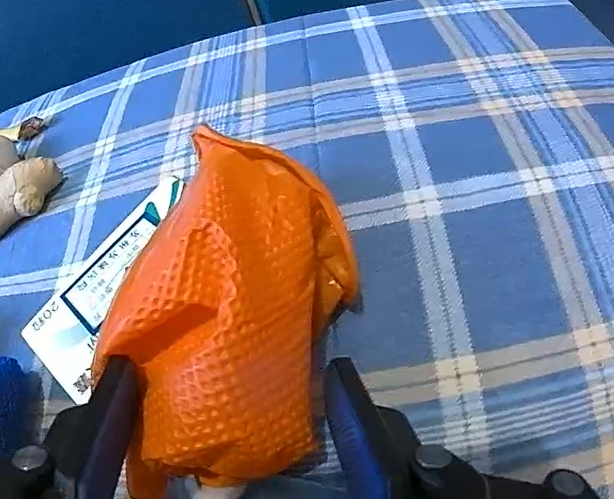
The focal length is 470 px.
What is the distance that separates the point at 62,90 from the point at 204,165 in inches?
10.01

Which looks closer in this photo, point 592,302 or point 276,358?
point 276,358

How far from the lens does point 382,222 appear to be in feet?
0.566

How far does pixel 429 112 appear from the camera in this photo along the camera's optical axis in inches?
7.98

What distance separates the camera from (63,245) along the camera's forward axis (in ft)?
0.666

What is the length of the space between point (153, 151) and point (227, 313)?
0.154 m

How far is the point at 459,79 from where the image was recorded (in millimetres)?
213

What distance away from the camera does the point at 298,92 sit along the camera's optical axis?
0.753 feet

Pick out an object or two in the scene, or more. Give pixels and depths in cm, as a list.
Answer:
- orange glove (235, 322): 9.9 cm

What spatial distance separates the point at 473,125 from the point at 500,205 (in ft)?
0.149

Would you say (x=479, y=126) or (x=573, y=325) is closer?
(x=573, y=325)

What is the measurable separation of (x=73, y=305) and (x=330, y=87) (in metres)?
0.159

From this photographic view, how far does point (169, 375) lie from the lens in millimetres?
99

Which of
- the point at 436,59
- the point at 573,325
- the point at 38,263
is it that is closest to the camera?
the point at 573,325

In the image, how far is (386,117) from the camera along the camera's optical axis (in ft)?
0.675

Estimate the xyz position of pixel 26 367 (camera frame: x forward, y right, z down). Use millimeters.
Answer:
(166, -115, 50)

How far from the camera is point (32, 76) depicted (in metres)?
0.427

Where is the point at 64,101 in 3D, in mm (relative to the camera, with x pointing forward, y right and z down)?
(292, -171, -108)
